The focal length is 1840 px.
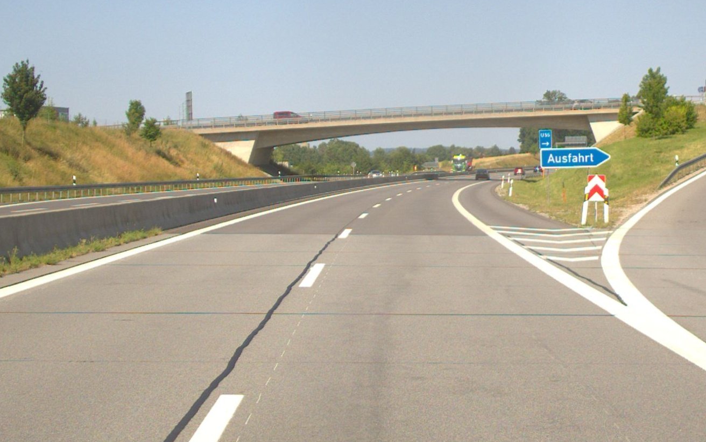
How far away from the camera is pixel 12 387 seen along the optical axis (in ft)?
41.9

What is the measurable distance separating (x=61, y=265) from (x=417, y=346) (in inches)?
524

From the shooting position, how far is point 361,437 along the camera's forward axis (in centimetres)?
1058

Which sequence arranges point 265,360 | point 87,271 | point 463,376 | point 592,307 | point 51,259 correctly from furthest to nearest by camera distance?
1. point 51,259
2. point 87,271
3. point 592,307
4. point 265,360
5. point 463,376

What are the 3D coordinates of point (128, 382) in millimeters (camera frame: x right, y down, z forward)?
(-1599, 1146, 13221)

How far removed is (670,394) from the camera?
1254 centimetres

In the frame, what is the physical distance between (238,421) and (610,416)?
7.57 ft

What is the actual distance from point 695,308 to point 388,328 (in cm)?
441

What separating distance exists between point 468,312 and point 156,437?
31.1ft

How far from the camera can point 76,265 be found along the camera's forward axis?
27674 millimetres

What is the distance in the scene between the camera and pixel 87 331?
17.1 metres

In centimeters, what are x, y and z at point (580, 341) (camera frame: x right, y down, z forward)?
(203, 107, 1639)

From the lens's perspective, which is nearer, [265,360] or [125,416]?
[125,416]

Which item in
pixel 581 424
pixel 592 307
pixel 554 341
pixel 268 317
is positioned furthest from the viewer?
pixel 592 307

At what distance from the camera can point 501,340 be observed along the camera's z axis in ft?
54.1

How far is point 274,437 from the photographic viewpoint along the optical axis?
10.5 meters

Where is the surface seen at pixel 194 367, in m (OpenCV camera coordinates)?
(-1.22, 1.11, 14.22)

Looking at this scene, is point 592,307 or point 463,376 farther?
point 592,307

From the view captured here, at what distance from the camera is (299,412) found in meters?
11.6

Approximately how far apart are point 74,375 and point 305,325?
4.73 meters

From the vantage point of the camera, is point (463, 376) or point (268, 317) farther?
point (268, 317)

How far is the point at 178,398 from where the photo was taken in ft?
40.2

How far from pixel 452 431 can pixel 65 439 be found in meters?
2.22
